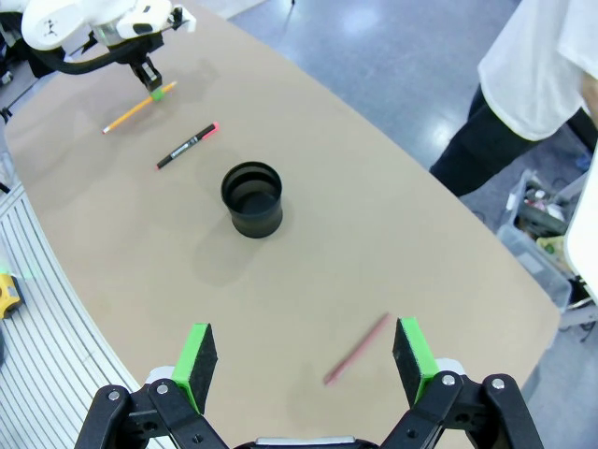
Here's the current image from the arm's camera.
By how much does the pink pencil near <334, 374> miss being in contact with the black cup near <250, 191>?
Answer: ~21 centimetres
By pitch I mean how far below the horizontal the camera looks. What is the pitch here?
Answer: ~70°
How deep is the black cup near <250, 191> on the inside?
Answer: ~8 centimetres
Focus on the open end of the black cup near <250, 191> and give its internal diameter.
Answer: ~8 centimetres
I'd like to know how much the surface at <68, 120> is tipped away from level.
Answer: ~0°
